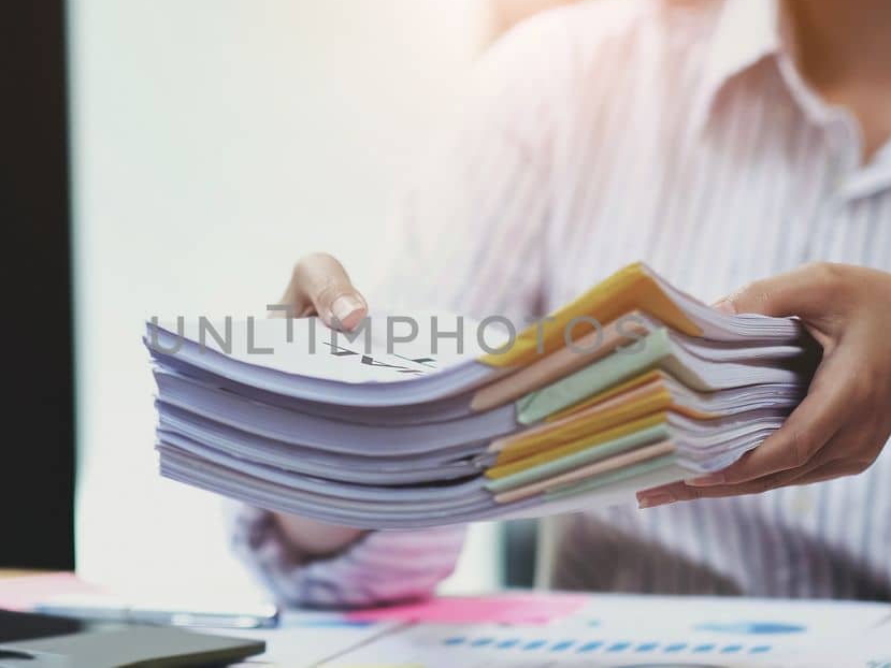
In the real world, the longest dimension of the stack of paper at column 471, row 404 is about 340 mm.
The stack of paper at column 471, row 404 has a depth from the camera of 967 mm.
